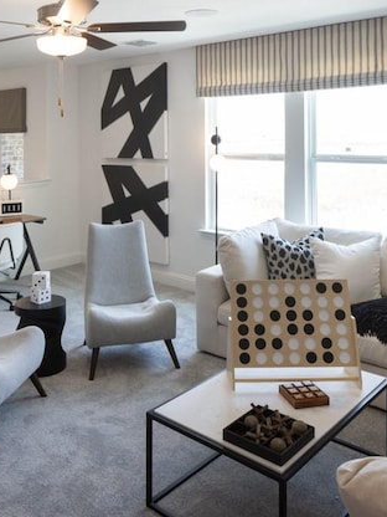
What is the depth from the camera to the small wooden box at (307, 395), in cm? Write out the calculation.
Edge pixels: (282, 397), (326, 393)
Physical span across the line of sight ≈ 17.9 cm
Apparent span = √((326 - 282)² + (397 - 393)²) = 44 px
Focal length ≈ 570 px
Depth = focal length · physical span / apparent span = 570 · 17.9 / 44 = 231.9 cm
